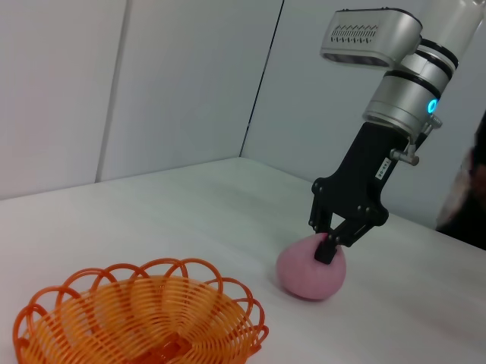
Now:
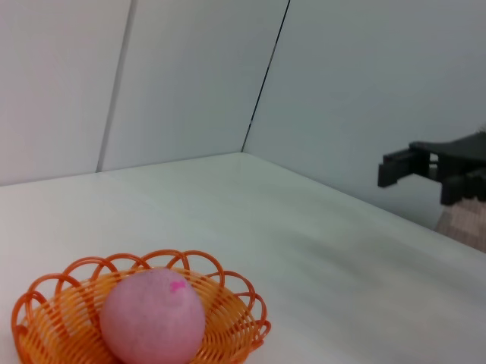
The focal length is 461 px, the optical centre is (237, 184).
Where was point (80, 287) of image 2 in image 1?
[80, 298]
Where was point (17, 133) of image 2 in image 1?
[14, 147]
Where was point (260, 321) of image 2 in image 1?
[258, 326]
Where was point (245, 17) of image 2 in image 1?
[238, 25]
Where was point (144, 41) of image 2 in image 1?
[138, 52]
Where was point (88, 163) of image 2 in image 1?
[86, 174]
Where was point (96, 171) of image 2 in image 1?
[95, 181]
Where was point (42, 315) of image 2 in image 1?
[44, 327]
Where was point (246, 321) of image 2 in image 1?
[245, 326]
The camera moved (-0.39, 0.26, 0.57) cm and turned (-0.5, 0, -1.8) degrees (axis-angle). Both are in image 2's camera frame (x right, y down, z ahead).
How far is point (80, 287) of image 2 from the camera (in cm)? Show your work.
In image 1: (80, 298)
Lens distortion: small
Corrected for the turn = (80, 298) rotated by (0.5, 0, 1.8) degrees = (77, 289)
Parallax in x = 77 - 80 = -3 px, too small to triangulate
Depth ≈ 29.6 cm
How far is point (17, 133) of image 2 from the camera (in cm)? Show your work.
In image 1: (14, 147)
Lens distortion: small
Corrected for the turn = (14, 147) rotated by (0.5, 0, 1.8) degrees = (15, 136)
Parallax in y = 136 - 133 = 3 px, too small to triangulate
Depth ≈ 46.1 cm
